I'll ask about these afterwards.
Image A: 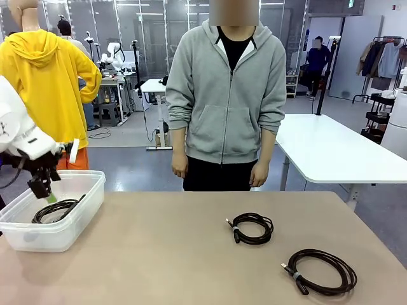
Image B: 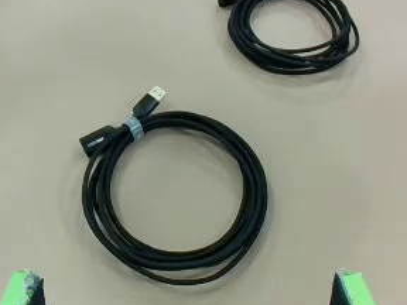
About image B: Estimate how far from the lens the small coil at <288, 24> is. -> 21.2 inches.
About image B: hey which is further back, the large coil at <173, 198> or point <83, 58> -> Point <83, 58>.
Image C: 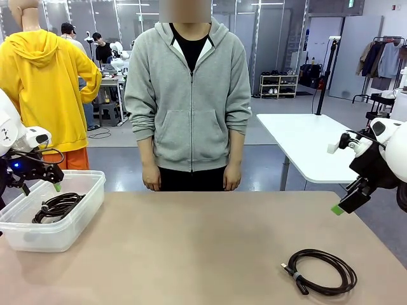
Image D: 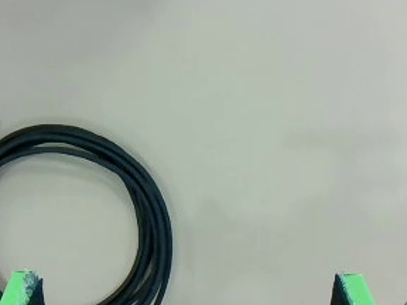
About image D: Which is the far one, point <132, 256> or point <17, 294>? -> Point <132, 256>.
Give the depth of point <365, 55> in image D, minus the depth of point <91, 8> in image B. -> -4.7 inches.
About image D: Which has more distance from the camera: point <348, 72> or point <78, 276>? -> Point <348, 72>.
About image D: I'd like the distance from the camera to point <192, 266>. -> 14.3 inches.
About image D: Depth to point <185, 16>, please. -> 14.7 inches.
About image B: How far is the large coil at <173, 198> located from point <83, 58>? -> 7.0 inches.
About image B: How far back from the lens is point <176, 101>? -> 18.7 inches.
